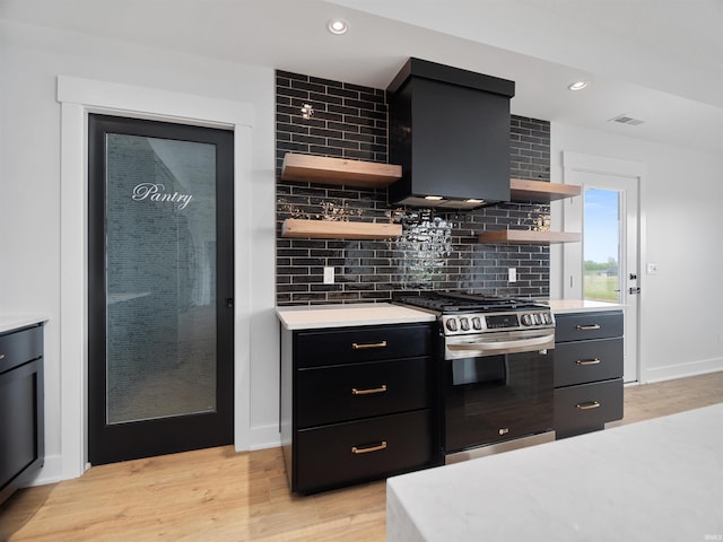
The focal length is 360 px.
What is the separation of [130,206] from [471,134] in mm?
2320

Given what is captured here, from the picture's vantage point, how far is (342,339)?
1940 millimetres

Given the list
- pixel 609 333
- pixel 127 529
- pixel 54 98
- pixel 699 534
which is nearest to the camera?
pixel 699 534

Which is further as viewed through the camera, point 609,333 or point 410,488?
point 609,333

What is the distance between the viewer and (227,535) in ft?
5.40

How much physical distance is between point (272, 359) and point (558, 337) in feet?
6.50

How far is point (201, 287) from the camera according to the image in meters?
2.45

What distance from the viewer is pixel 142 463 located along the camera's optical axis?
224 cm

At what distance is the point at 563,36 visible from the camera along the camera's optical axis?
2.42 m

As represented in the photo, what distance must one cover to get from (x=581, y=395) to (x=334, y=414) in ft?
5.95

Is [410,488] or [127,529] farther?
[127,529]

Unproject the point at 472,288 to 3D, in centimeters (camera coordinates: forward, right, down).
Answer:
(304, 94, 15)

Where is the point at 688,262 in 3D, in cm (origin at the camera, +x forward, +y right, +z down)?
(413, 376, -10)

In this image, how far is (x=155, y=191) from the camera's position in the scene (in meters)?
2.35

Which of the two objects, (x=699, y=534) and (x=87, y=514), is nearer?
(x=699, y=534)

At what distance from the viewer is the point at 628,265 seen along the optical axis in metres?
3.77

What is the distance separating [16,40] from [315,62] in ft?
5.55

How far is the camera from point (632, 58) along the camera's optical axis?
266 centimetres

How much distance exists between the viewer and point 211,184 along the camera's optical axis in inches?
97.5

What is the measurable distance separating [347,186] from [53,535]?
2.47m

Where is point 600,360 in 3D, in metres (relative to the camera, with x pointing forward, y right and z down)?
(2.61, 1.73, 0.65)

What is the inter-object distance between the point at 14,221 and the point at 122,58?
1.15 meters

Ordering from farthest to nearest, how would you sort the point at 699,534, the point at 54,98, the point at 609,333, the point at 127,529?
1. the point at 609,333
2. the point at 54,98
3. the point at 127,529
4. the point at 699,534
